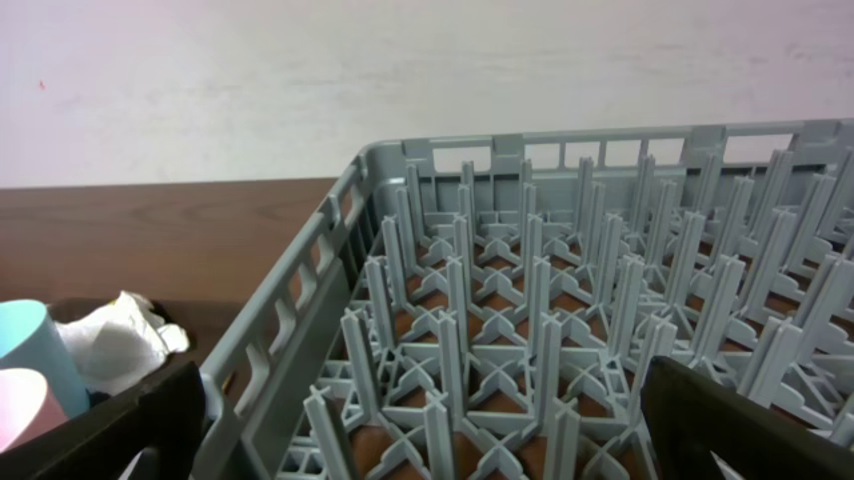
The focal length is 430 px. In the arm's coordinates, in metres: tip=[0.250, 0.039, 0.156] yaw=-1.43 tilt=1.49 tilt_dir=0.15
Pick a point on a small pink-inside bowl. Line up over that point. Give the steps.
Small pink-inside bowl: pixel (31, 411)
Going straight down, the gripper lands: below the image
Gap right in the image ≈ -0.197 m
Gap up in the image ≈ 0.071 m
Image right, in the arm's axes = (cos(yaw), sin(yaw)) = (cos(-1.43), sin(-1.43)) = (0.140, -0.990)
Image up, in the arm's axes = (-sin(yaw), cos(yaw)) = (0.990, 0.140)
Move = gap right · image right + gap up · image up = -0.197 · (0.140, -0.990) + 0.071 · (0.990, 0.140) = (0.043, 0.205) m
Target = tip + move = (0.250, 0.039) + (0.043, 0.205) = (0.293, 0.244) m
Length of the move = √(0.043² + 0.205²) = 0.209 m
Lined up before the move (within 0.02 m)? 0.209 ≥ 0.02, so no
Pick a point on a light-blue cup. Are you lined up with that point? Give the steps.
Light-blue cup: pixel (34, 351)
Going straight down, the gripper lands: below the image
Gap right in the image ≈ -0.243 m
Gap up in the image ≈ 0.123 m
Image right, in the arm's axes = (cos(yaw), sin(yaw)) = (cos(-1.43), sin(-1.43)) = (0.140, -0.990)
Image up, in the arm's axes = (-sin(yaw), cos(yaw)) = (0.990, 0.140)
Move = gap right · image right + gap up · image up = -0.243 · (0.140, -0.990) + 0.123 · (0.990, 0.140) = (0.088, 0.258) m
Target = tip + move = (0.250, 0.039) + (0.088, 0.258) = (0.338, 0.297) m
Length of the move = √(0.088² + 0.258²) = 0.273 m
Lined up (within 0.02 m)? 0.273 ≥ 0.02, so no
